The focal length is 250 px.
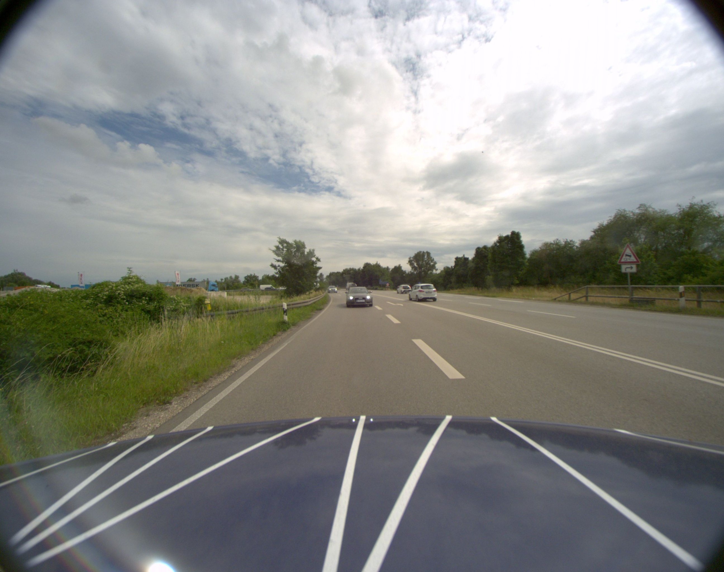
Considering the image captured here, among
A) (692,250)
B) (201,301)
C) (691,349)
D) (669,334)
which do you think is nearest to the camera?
(691,349)

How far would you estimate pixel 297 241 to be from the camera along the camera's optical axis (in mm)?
30016

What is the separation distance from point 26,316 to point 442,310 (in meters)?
15.5

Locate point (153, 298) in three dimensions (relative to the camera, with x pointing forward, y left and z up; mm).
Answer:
(11360, 9366, -439)

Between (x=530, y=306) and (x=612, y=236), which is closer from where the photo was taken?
(x=530, y=306)

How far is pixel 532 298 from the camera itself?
21.6m

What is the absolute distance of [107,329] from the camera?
4459 millimetres

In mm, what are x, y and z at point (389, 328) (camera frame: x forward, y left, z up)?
(9648, -975, -1486)

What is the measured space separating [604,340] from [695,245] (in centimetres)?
3213

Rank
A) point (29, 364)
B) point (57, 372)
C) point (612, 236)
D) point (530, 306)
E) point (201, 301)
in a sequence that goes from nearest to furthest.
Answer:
point (29, 364) → point (57, 372) → point (201, 301) → point (530, 306) → point (612, 236)

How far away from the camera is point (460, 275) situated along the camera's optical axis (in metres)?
56.0

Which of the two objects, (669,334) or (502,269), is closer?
(669,334)

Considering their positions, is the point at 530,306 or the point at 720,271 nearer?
the point at 530,306

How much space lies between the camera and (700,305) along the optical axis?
37.2 ft

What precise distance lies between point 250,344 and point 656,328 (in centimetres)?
1272

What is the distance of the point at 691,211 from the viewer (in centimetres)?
2763

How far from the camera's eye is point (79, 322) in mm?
4447

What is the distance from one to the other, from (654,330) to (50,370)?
15106mm

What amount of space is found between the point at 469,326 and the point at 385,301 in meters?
15.2

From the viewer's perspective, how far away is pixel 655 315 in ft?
35.3

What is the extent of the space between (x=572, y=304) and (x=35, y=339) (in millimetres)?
22190

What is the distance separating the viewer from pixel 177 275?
7509 centimetres

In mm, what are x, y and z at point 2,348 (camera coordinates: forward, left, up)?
(4349, 6166, -1019)
